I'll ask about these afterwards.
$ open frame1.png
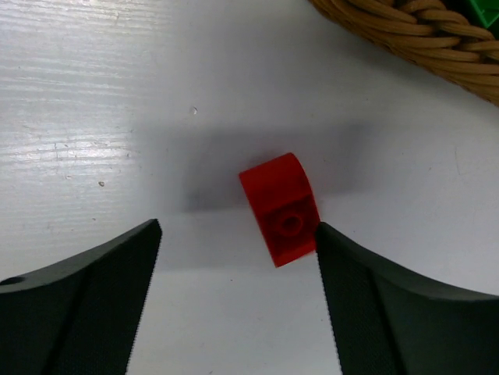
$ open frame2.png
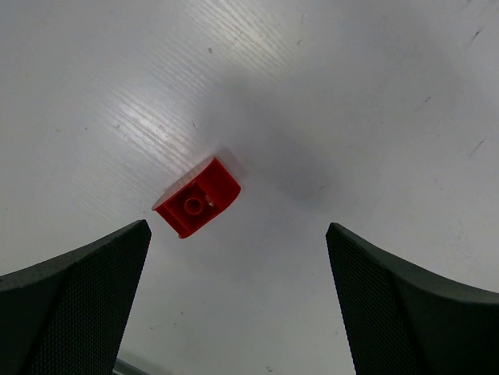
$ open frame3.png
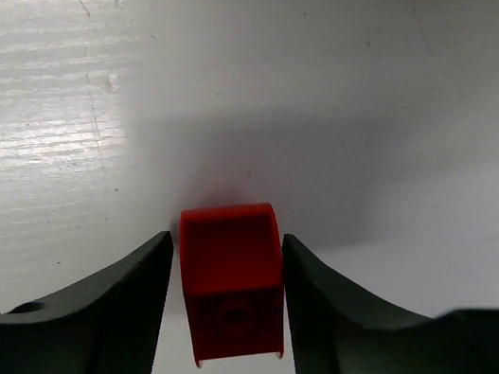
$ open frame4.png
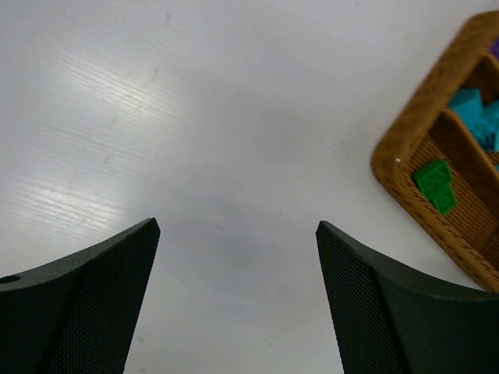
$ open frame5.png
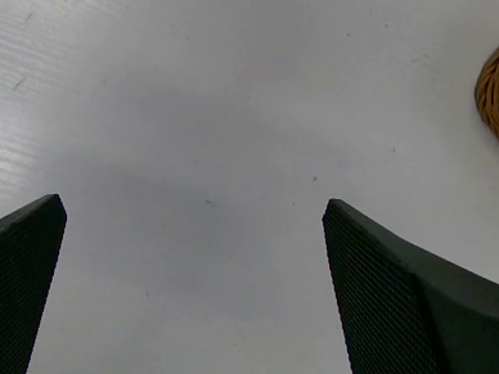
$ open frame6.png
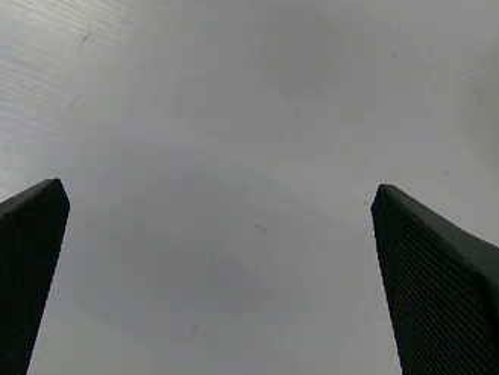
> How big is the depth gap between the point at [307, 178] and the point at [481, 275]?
30.5 centimeters
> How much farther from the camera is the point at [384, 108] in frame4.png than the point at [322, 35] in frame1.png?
24.7 centimeters
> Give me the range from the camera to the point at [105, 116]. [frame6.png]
35.5 centimeters
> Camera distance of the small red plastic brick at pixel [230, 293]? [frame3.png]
11.4 centimeters
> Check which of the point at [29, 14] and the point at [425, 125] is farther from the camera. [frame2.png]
The point at [425, 125]
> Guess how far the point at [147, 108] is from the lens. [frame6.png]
36.1 centimeters
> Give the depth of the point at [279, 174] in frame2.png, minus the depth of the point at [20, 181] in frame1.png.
10.6 centimeters
